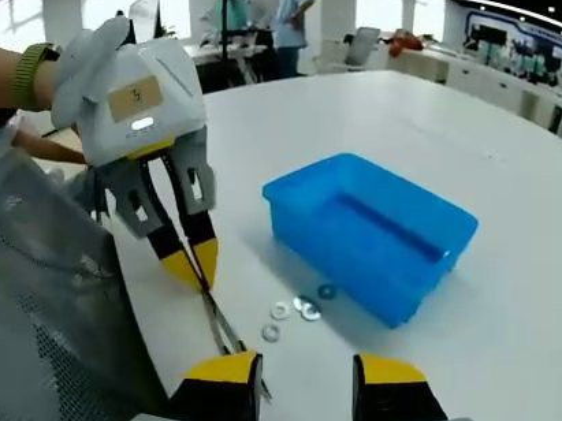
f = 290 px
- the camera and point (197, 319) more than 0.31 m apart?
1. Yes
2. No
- 2.
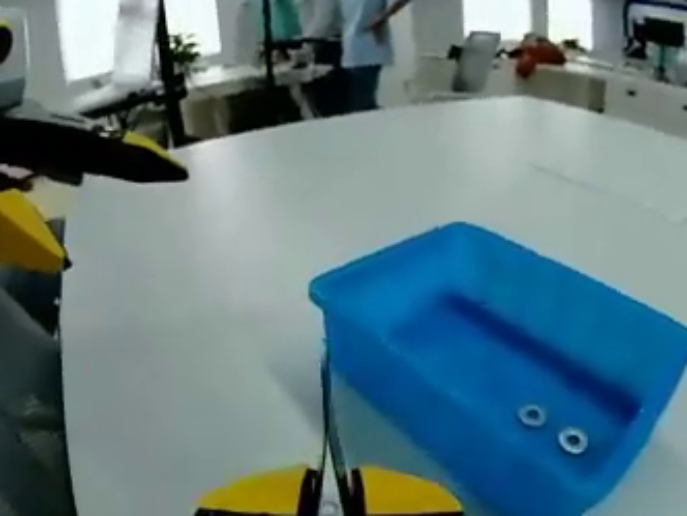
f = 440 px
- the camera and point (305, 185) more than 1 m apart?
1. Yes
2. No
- 2.
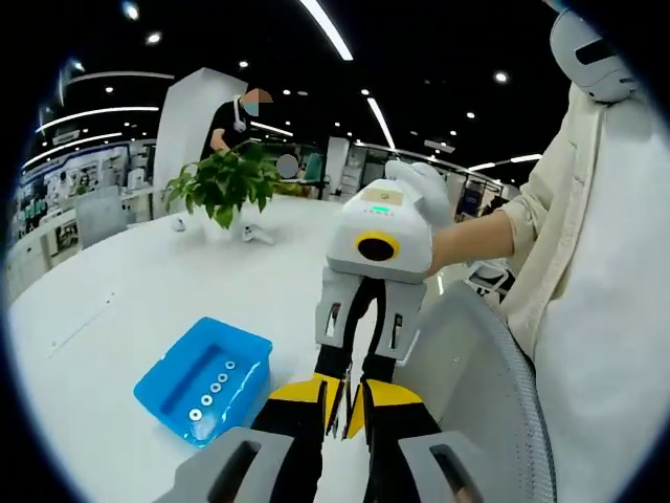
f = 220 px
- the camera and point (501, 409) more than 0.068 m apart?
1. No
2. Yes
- 2.
